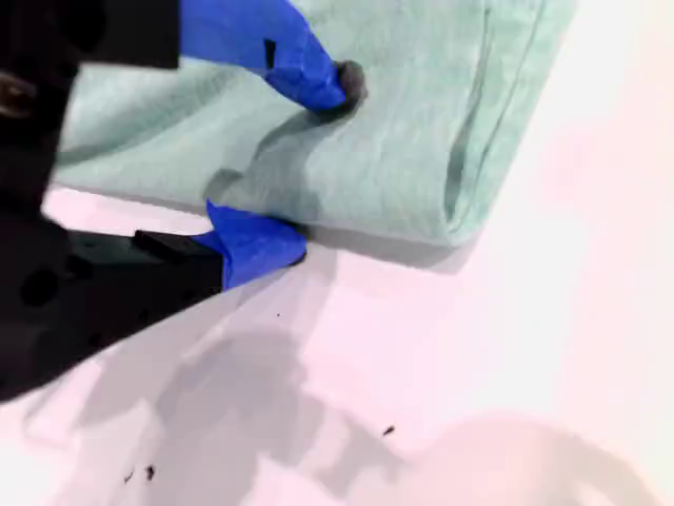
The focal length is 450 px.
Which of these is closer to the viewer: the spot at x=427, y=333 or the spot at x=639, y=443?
The spot at x=639, y=443.
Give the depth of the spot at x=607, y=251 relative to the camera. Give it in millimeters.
Roughly 113 mm.
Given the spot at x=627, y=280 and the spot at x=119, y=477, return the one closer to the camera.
The spot at x=627, y=280.
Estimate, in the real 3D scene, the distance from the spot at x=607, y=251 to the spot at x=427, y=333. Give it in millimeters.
Roughly 50 mm.
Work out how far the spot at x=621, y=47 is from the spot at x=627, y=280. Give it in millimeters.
Roughly 73 mm.
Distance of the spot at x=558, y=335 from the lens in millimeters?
Roughly 111 mm.
